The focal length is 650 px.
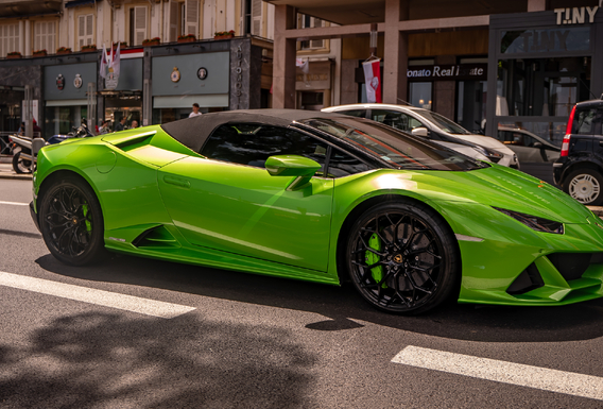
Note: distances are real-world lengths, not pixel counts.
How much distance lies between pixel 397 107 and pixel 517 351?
8327 millimetres

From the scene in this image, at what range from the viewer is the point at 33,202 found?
531 centimetres

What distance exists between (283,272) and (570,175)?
8132 mm

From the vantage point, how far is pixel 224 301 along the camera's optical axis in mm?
4185

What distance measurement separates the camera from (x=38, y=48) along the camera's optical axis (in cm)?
3234

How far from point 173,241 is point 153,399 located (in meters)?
1.94

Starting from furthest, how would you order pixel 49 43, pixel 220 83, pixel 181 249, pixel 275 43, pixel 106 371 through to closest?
1. pixel 49 43
2. pixel 220 83
3. pixel 275 43
4. pixel 181 249
5. pixel 106 371

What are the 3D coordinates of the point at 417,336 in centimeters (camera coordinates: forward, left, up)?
(349, -62, -70)

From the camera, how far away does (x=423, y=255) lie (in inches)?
147

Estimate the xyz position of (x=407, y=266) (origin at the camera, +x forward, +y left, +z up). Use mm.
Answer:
(3734, -605, -353)

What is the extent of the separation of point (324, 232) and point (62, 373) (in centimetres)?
169

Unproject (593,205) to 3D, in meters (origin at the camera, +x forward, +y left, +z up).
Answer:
(10.66, -4.77, -0.02)

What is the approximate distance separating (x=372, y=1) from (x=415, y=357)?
1776 centimetres

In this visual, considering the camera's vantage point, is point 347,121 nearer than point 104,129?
Yes

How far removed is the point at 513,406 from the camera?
2590 mm

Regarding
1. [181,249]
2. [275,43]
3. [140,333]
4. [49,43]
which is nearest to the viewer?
[140,333]

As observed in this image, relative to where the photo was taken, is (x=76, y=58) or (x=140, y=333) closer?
(x=140, y=333)

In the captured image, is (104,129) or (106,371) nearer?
(106,371)

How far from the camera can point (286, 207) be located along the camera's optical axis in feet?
13.2

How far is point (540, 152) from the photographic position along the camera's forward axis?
13678mm

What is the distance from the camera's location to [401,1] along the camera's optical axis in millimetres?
18208

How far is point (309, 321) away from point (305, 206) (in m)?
0.70

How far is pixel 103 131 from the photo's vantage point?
78.3 feet
